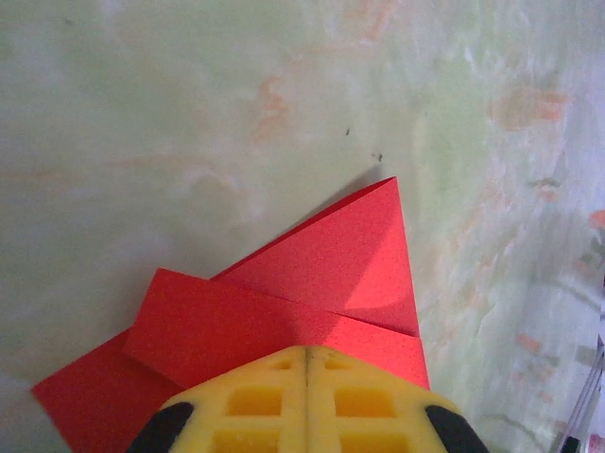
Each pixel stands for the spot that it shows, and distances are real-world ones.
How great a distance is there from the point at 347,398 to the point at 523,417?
270 mm

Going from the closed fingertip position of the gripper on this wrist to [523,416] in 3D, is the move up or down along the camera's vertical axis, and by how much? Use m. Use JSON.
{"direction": "down", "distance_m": 0.109}

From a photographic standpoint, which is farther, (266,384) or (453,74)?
(453,74)

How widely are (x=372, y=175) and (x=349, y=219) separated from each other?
0.020m

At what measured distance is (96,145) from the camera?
0.060m

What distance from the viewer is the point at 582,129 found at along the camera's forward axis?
312 millimetres

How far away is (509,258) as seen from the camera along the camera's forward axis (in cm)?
20.9

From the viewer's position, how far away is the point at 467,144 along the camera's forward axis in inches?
6.17

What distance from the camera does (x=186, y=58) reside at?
6.9 cm

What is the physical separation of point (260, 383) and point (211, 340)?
0.043 feet

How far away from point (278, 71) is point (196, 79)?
21 mm

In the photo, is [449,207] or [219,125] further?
[449,207]

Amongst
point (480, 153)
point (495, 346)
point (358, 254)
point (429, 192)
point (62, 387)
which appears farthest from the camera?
point (495, 346)

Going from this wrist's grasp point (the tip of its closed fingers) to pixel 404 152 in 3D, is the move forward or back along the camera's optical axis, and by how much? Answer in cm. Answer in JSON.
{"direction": "forward", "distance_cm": 2.8}

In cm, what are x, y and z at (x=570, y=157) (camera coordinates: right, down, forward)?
(21.3, -5.5, 29.2)

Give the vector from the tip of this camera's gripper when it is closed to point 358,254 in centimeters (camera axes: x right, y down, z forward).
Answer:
(1.5, -2.2, 0.8)

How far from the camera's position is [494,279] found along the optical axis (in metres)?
0.196

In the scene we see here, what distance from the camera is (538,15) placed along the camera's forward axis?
0.204m

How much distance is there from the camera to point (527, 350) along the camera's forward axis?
0.258 metres

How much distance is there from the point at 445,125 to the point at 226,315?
111 millimetres

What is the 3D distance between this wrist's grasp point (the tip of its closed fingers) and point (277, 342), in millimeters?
12

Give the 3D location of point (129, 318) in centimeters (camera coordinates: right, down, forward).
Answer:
(-3.1, 1.7, 6.6)

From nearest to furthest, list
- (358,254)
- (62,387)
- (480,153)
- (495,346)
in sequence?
(62,387)
(358,254)
(480,153)
(495,346)

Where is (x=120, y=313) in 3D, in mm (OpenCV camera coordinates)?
(-32, 15, 65)

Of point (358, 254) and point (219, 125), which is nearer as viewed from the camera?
point (219, 125)

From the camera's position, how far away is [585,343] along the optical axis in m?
0.446
